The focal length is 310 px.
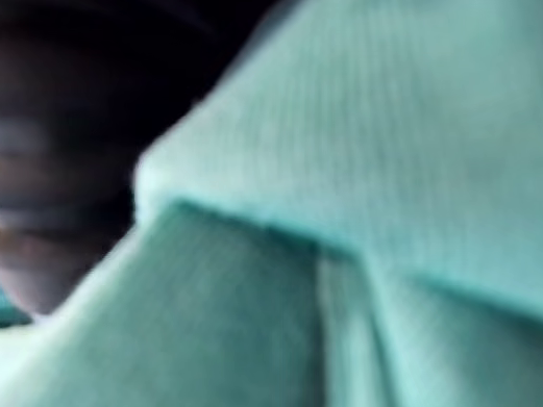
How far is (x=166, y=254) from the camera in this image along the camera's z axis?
6.6 cm

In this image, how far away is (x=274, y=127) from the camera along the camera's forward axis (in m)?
0.064

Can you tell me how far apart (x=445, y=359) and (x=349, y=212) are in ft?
0.103

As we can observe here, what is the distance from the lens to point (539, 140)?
6.3 centimetres

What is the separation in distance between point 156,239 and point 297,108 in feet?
0.134

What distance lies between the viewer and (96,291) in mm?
60

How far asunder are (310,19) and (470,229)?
55 millimetres

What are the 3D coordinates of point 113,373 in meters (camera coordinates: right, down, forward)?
(-0.027, 0.029, 0.051)

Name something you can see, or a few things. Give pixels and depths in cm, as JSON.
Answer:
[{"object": "teal cloth", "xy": [353, 264], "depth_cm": 7.0}]

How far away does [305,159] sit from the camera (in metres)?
0.061

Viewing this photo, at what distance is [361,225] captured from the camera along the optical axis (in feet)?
0.202

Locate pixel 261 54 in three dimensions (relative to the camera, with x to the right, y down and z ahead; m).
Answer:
(-0.002, -0.032, 0.069)

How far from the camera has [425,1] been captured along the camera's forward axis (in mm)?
70

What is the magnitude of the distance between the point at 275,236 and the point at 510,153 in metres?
0.050

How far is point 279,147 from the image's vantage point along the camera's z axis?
0.062 meters
